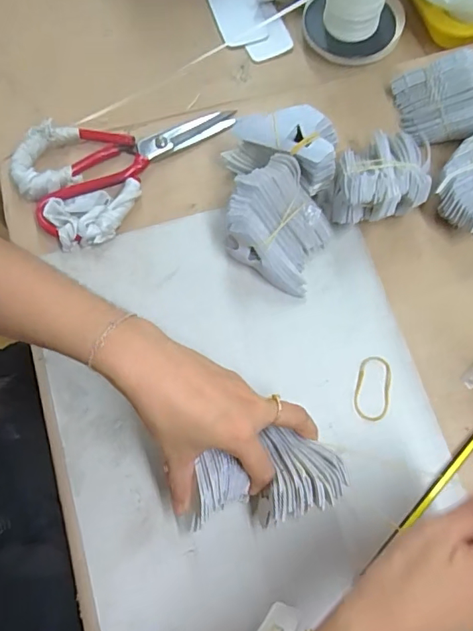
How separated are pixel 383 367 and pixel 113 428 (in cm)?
23.5

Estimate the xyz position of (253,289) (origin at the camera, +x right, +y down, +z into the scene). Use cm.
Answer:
(1.6, -2.2, 43.6)

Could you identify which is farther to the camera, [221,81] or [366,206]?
[221,81]

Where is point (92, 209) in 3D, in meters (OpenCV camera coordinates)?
(-0.130, -0.095, 0.448)

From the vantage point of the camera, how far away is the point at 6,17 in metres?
0.57

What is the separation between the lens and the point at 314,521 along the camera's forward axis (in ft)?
1.25

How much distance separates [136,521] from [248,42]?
0.51 meters

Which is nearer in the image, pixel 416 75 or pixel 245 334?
pixel 245 334

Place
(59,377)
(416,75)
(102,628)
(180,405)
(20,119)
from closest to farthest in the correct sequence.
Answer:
(180,405)
(102,628)
(59,377)
(416,75)
(20,119)

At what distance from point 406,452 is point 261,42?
1.510ft

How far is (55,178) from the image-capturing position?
1.478 ft

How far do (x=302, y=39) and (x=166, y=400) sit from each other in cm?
45.1

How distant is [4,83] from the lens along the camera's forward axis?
0.55m

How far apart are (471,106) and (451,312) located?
0.616 feet

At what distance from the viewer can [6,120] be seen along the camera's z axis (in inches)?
20.48

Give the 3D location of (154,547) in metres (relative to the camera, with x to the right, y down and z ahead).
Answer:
(-0.064, 0.183, 0.378)

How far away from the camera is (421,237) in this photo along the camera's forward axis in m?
0.45

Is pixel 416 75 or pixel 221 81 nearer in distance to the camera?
pixel 416 75

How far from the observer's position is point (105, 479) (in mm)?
393

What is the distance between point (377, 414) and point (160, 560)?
211mm

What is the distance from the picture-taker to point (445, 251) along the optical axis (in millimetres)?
448

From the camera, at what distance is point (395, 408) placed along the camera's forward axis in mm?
404

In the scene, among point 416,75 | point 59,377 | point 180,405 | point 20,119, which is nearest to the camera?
point 180,405
